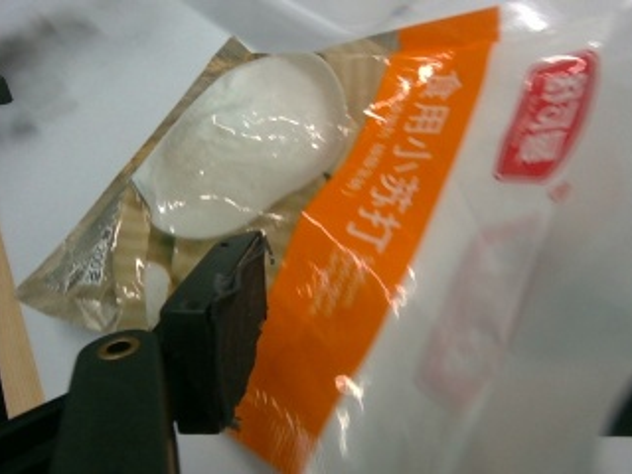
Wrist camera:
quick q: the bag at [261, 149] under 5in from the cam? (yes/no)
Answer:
No
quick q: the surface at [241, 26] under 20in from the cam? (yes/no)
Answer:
Yes
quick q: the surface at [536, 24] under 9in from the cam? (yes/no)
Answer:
Yes
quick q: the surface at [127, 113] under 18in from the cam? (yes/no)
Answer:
Yes
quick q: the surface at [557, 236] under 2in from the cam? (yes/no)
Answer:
No
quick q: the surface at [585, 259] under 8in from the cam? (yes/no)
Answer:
Yes
